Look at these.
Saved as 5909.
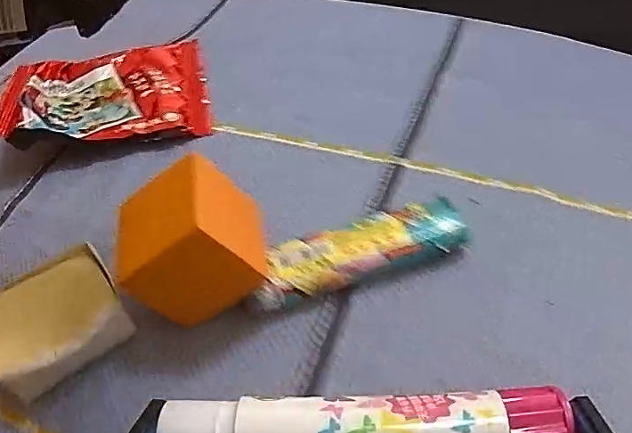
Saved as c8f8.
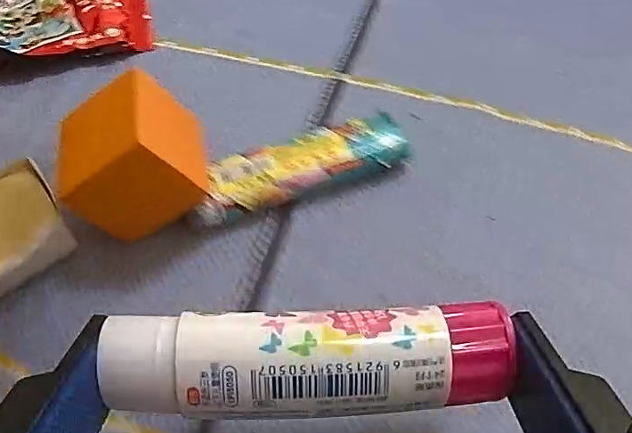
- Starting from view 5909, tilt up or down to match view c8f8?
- down
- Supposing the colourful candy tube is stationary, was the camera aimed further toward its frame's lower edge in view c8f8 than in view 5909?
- yes
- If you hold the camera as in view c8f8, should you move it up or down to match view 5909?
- up
